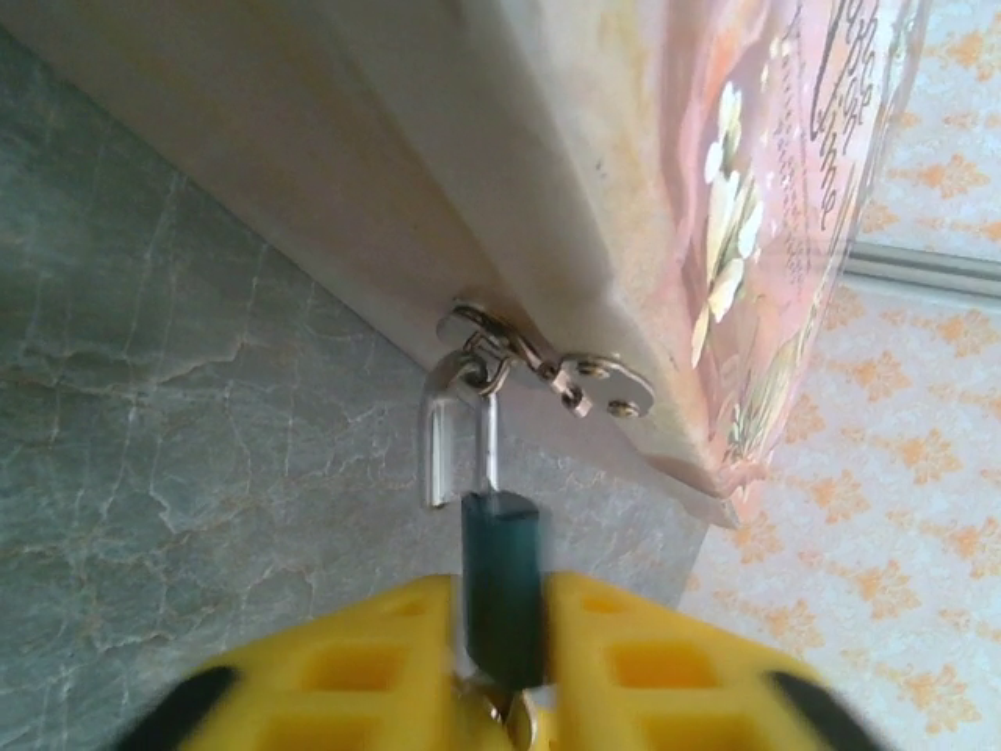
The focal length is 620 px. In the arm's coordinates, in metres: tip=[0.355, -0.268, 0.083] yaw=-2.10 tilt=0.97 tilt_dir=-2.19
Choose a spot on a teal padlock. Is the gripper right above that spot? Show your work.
Teal padlock: pixel (504, 571)
Where the gripper would land: (225, 451)
Gap right in the picture ≈ -0.004 m
Gap up in the picture ≈ 0.013 m, ignoring height (the point only appears below the landing spot because of the viewpoint)
Picture right, in the arm's axes = (cos(yaw), sin(yaw)) = (cos(-2.10), sin(-2.10)) = (-0.505, -0.863)
Picture up, in the arm's axes = (-sin(yaw), cos(yaw)) = (0.863, -0.505)
Move = gap right · picture right + gap up · picture up = -0.004 · (-0.505, -0.863) + 0.013 · (0.863, -0.505) = (0.013, -0.003) m
Goal = tip + move = (0.355, -0.268) + (0.013, -0.003) = (0.368, -0.271) m
Distance to move = √(0.013² + (-0.003)²) = 0.013 m
Lined up (within 0.02 m)? 0.013 < 0.02, so yes
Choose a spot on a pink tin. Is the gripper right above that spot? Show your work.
Pink tin: pixel (751, 204)
Where the gripper would land: (225, 451)
Gap right in the picture ≈ 0.046 m
Gap up in the picture ≈ 0.051 m
Picture right, in the arm's axes = (cos(yaw), sin(yaw)) = (cos(-2.10), sin(-2.10)) = (-0.505, -0.863)
Picture up, in the arm's axes = (-sin(yaw), cos(yaw)) = (0.863, -0.505)
Move = gap right · picture right + gap up · picture up = 0.046 · (-0.505, -0.863) + 0.051 · (0.863, -0.505) = (0.021, -0.065) m
Goal = tip + move = (0.355, -0.268) + (0.021, -0.065) = (0.376, -0.333) m
Distance to move = √(0.021² + (-0.065)²) = 0.068 m
Lined up (within 0.02 m)? 0.068 ≥ 0.02, so no
